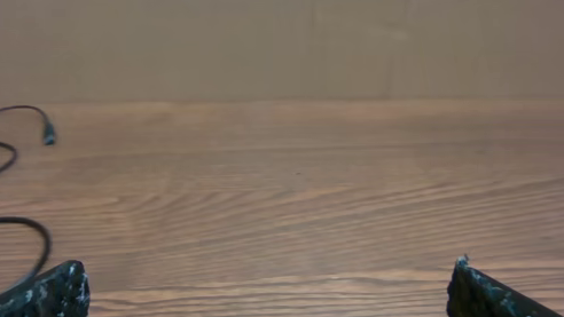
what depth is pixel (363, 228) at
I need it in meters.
0.364 meters

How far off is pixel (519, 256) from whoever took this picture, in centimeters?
34.2 centimeters

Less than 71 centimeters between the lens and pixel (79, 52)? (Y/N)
Y

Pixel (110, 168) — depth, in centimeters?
42.8 centimeters

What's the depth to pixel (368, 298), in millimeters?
295 millimeters

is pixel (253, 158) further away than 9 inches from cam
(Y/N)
Y

